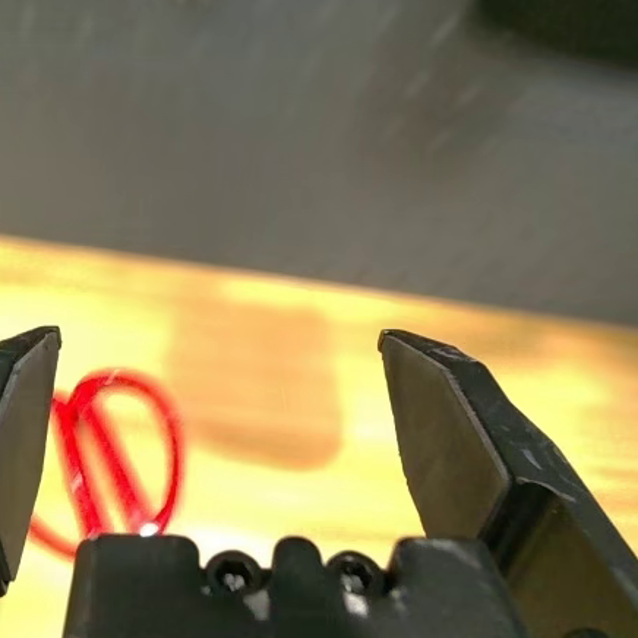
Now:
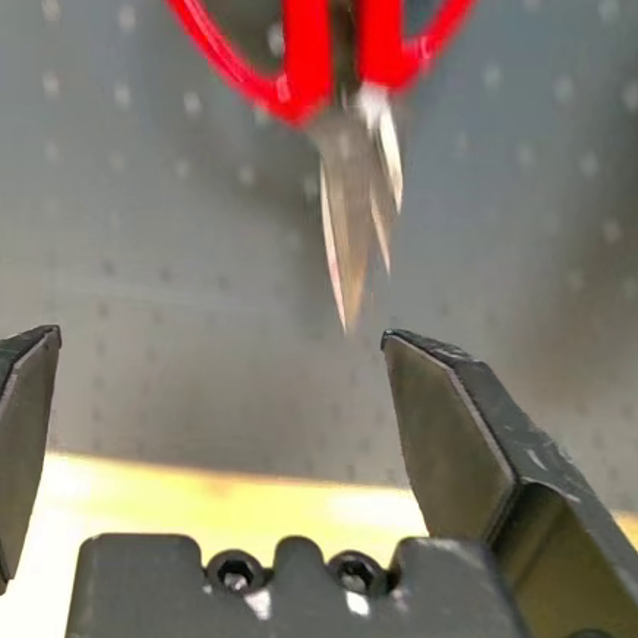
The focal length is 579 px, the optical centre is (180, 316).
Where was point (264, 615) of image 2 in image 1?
on the gripper
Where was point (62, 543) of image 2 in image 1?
out of view
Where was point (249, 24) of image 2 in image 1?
out of view
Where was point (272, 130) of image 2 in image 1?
out of view
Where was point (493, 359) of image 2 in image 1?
[357, 136]
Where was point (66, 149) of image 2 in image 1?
out of view
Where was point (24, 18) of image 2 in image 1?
out of view
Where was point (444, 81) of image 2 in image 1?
out of view
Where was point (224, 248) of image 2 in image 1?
out of view
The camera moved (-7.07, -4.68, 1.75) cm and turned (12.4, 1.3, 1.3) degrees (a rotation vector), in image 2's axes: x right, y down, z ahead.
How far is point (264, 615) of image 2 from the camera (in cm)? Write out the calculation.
Match in image 1: it moves with the camera, so can't triangulate
Depth ≈ 5.8 cm
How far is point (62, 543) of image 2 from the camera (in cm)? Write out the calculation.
Match in image 1: out of view, so can't triangulate
Depth ≈ 29.3 cm
